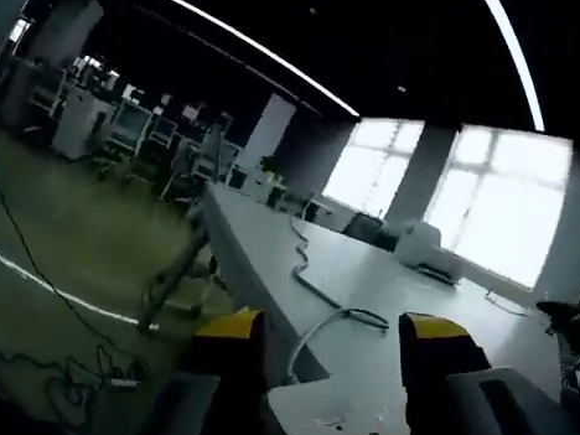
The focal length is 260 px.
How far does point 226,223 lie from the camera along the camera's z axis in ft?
1.92

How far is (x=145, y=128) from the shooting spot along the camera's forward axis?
106.76 inches

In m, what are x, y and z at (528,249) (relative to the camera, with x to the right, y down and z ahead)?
(2.489, 0.427, 1.878)

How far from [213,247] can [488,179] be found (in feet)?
10.60

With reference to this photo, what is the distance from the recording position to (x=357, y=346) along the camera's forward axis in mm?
278

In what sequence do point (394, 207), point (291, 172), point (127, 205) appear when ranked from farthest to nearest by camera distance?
point (291, 172) > point (394, 207) > point (127, 205)

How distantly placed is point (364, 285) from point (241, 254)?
0.966 ft

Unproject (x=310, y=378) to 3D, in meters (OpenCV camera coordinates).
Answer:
(0.014, 0.157, 0.217)

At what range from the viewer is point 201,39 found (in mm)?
4034

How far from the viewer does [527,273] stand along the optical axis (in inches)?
71.96

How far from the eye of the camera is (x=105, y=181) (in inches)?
96.80

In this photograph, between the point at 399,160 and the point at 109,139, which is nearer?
the point at 109,139

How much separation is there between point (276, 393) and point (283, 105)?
601.4 centimetres

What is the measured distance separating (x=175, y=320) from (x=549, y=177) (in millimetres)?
3607

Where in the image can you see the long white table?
(434, 306)

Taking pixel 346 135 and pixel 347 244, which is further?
pixel 346 135

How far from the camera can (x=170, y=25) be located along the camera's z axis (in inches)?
149.24

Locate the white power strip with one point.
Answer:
(341, 430)

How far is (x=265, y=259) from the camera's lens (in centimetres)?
45.8
